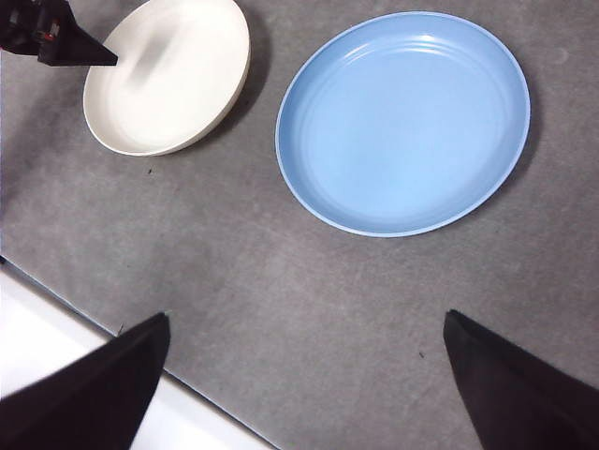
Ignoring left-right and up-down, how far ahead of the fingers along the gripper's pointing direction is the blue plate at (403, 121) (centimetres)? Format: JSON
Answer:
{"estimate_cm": 26.4}
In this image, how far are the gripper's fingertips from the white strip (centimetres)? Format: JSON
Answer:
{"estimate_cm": 39.4}
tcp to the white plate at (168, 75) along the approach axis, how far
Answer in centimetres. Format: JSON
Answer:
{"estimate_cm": 38.7}
